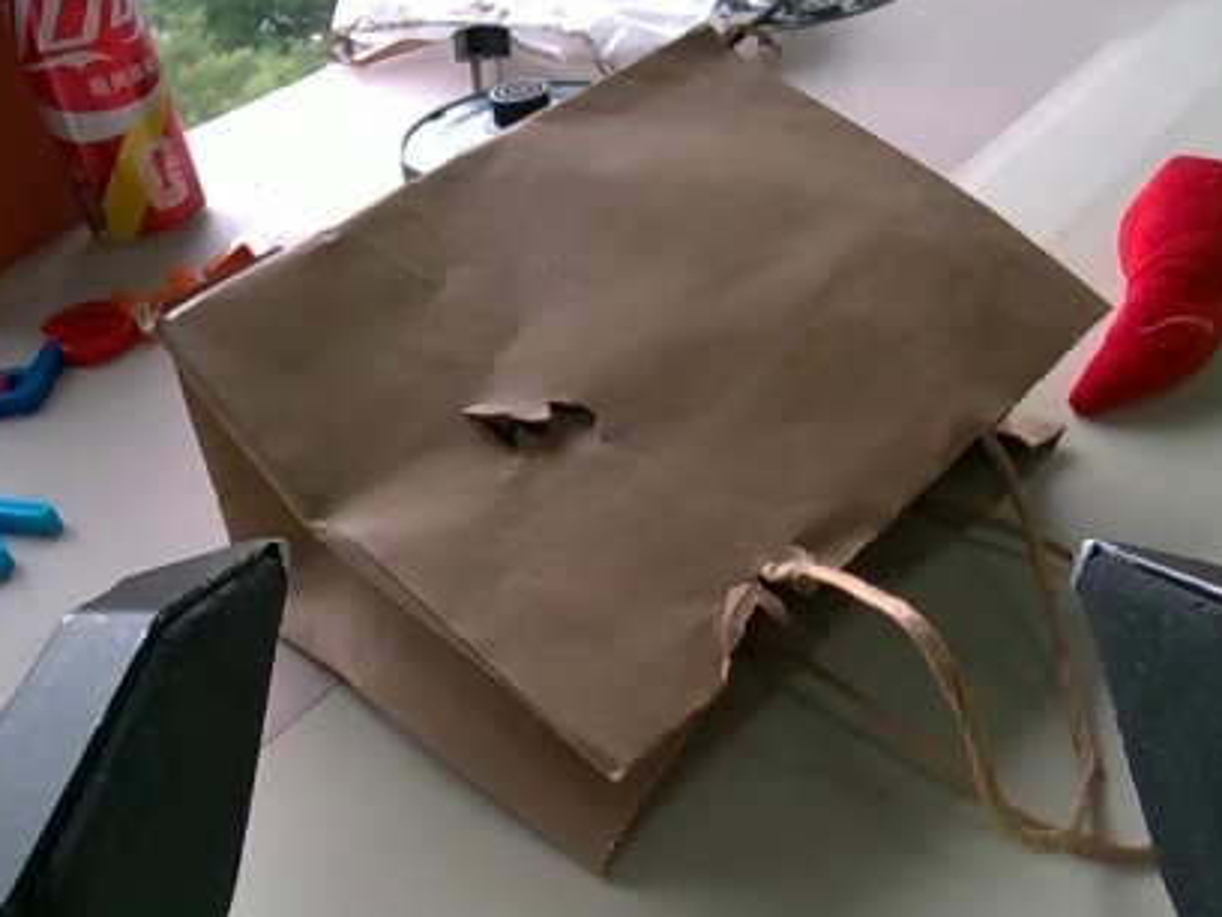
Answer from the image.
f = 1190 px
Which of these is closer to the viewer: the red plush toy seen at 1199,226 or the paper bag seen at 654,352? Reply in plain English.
The nearer to the camera, of the red plush toy seen at 1199,226 and the paper bag seen at 654,352, is the paper bag.

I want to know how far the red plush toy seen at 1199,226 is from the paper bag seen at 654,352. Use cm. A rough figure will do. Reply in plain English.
distance from the red plush toy seen at 1199,226 to the paper bag seen at 654,352 is roughly 20 centimetres

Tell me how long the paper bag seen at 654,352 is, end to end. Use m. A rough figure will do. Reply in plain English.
Physically, the paper bag seen at 654,352 is about 0.21 metres in length.

